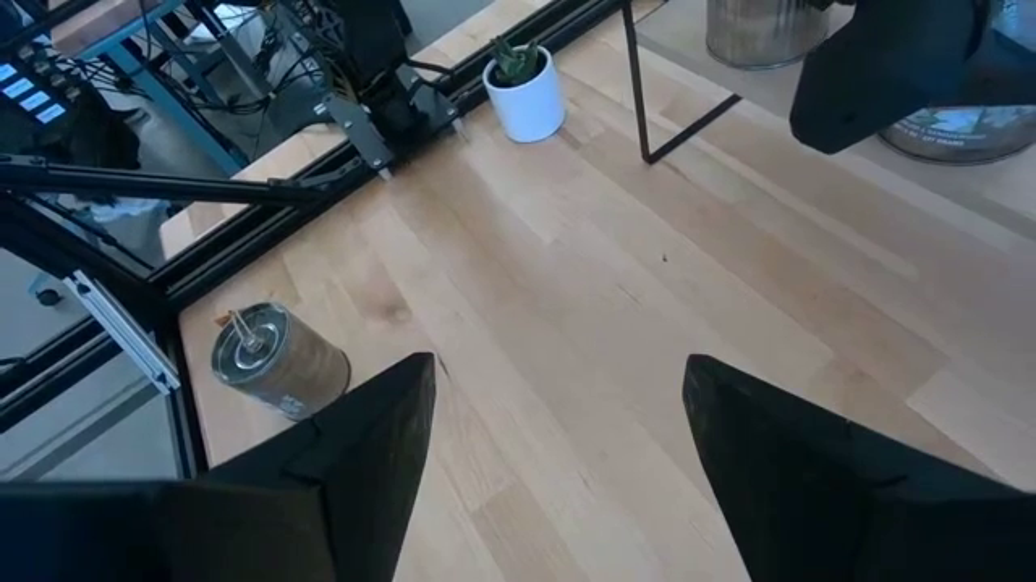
I'd like to know the width of the white plant pot. In centimetres, please.
=> 7.4
